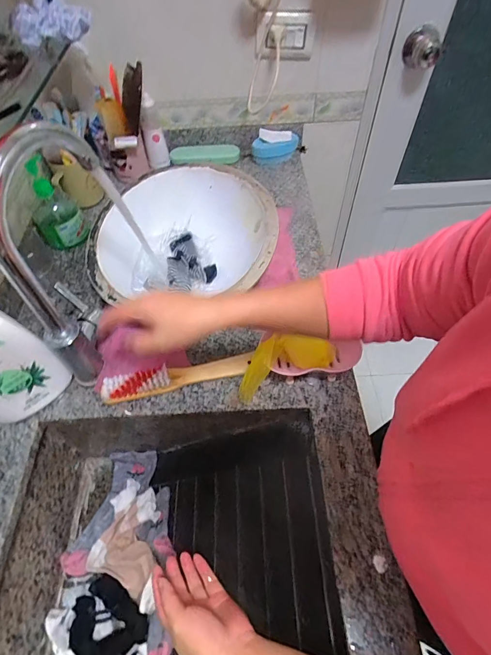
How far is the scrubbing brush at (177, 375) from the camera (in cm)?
54.4
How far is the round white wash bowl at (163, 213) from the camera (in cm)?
71.0
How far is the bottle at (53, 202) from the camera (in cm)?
69.0
